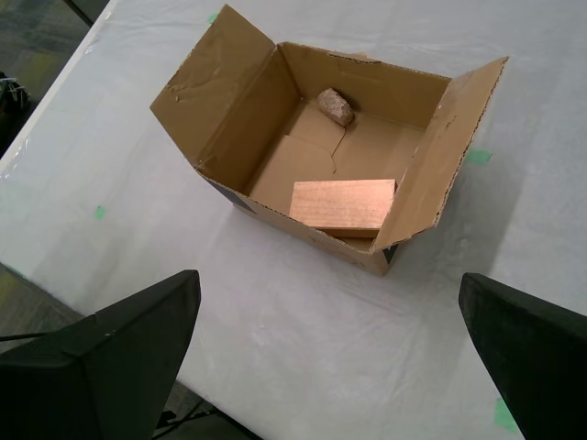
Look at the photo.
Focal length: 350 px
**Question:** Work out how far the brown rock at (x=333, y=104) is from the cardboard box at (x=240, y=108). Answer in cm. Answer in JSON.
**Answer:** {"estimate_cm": 12.6}

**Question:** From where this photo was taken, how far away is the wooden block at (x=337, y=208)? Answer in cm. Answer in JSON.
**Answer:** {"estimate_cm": 41.8}

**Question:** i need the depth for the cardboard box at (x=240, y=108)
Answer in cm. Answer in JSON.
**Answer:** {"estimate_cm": 44.9}

